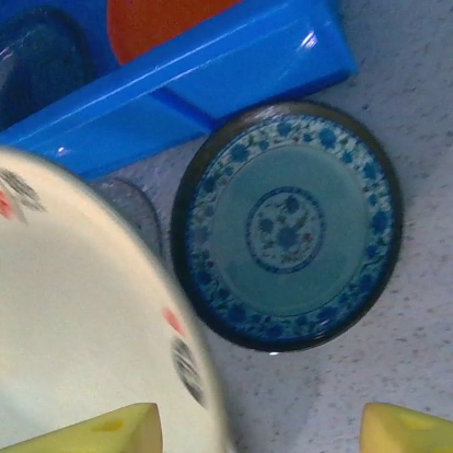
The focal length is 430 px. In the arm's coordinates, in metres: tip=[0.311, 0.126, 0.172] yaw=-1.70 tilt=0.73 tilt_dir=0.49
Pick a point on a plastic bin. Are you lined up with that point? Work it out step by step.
Plastic bin: pixel (210, 89)
Going straight down, the gripper lands at: (396, 359)
Gap right in the picture ≈ -0.084 m
Gap up in the picture ≈ 0.150 m
Picture right, in the arm's axes = (cos(yaw), sin(yaw)) = (cos(-1.70), sin(-1.70)) = (-0.129, -0.992)
Picture up, in the arm's axes = (-sin(yaw), cos(yaw)) = (0.992, -0.129)
Move = gap right × picture right + gap up × picture up = -0.084 × (-0.129, -0.992) + 0.150 × (0.992, -0.129) = (0.160, 0.064) m
Goal = tip + move = (0.311, 0.126) + (0.160, 0.064) = (0.471, 0.190) m
Distance to move = √(0.160² + 0.064²) = 0.172 m
Lined up (within 0.02 m)? 0.172 ≥ 0.02, so no
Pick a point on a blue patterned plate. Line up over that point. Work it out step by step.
Blue patterned plate: pixel (286, 224)
Going straight down, the gripper lands at: (396, 359)
Gap right in the picture ≈ -0.062 m
Gap up in the picture ≈ 0.081 m
Picture right, in the arm's axes = (cos(yaw), sin(yaw)) = (cos(-1.70), sin(-1.70)) = (-0.129, -0.992)
Picture up, in the arm's axes = (-sin(yaw), cos(yaw)) = (0.992, -0.129)
Move = gap right × picture right + gap up × picture up = -0.062 × (-0.129, -0.992) + 0.081 × (0.992, -0.129) = (0.088, 0.051) m
Goal = tip + move = (0.311, 0.126) + (0.088, 0.051) = (0.399, 0.177) m
Distance to move = √(0.088² + 0.051²) = 0.102 m
Lined up already (within 0.02 m)? 0.102 ≥ 0.02, so no
